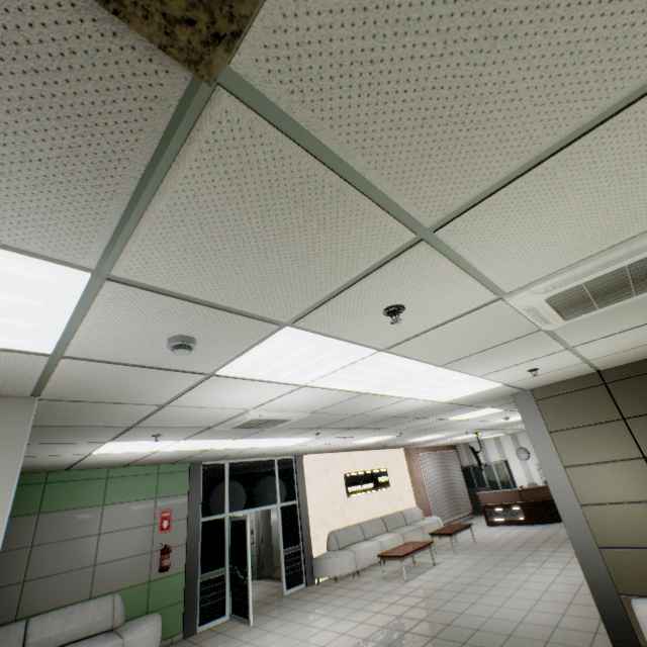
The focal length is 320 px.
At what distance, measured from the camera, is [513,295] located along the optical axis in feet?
6.79

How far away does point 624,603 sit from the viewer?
13.4 ft

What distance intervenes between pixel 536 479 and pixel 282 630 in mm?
13524

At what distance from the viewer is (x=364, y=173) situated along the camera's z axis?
1.10m

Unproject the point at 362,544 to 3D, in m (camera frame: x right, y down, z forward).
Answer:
(1.15, 6.55, 9.59)

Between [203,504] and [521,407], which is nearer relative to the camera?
[521,407]

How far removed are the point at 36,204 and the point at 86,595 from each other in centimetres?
789

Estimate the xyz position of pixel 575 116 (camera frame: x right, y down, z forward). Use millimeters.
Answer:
(798, -654, 1023)

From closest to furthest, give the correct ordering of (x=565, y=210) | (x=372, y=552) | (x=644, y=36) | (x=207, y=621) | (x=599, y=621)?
(x=644, y=36) → (x=565, y=210) → (x=599, y=621) → (x=207, y=621) → (x=372, y=552)

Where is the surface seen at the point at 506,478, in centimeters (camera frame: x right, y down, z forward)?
(853, 721, 1503)

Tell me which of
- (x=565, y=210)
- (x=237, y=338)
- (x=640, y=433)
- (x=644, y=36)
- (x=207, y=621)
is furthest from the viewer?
(x=207, y=621)

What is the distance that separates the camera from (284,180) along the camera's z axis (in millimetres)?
1085

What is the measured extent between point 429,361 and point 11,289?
300 centimetres

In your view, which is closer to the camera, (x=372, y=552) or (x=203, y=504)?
(x=203, y=504)

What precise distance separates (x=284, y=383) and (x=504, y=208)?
241cm

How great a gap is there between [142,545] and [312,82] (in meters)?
8.64

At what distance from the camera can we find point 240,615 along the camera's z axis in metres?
6.98

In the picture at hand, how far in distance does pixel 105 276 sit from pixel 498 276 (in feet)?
6.60

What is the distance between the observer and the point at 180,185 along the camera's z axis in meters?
1.05

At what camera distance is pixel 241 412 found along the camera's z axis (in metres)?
4.05

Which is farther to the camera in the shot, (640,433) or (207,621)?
(207,621)

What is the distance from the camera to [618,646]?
13.2 ft

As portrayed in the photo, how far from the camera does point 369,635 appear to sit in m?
5.46
